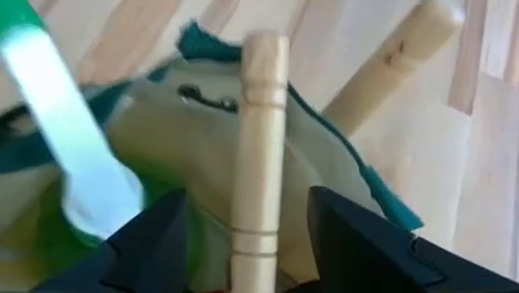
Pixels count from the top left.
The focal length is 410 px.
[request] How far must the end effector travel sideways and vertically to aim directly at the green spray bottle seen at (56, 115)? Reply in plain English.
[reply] Move the gripper 5.5cm to the left and 2.2cm up.
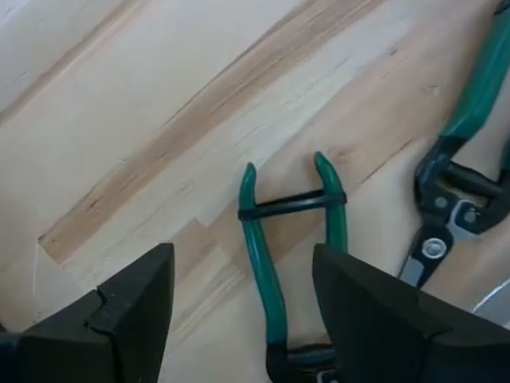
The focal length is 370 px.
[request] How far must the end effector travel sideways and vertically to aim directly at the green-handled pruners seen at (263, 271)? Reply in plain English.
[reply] Move the gripper 1.4cm to the right and 3.6cm down.
